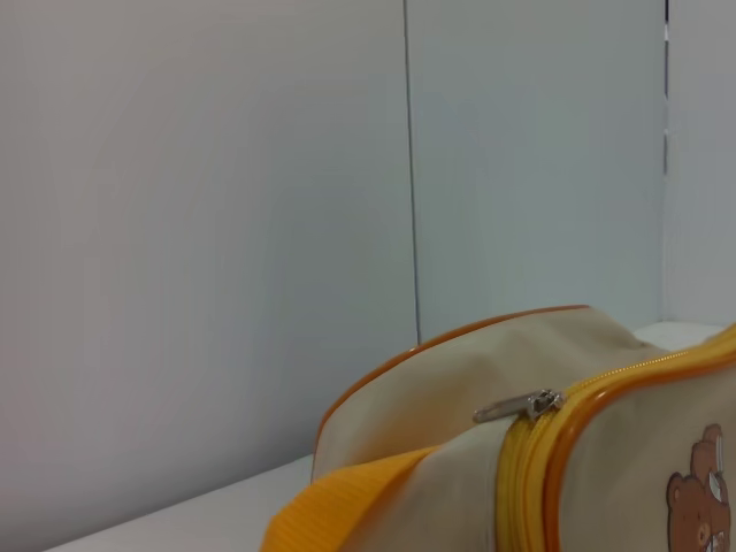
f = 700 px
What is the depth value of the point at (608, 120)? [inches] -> It's about 27.2 in away.
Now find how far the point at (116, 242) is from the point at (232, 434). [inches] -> Somewhere around 5.9 in.
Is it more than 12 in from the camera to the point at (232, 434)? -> yes
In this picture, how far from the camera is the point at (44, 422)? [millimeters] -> 393 mm or so.
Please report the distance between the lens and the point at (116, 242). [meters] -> Looks like 0.406 m.
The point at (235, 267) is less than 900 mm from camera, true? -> yes
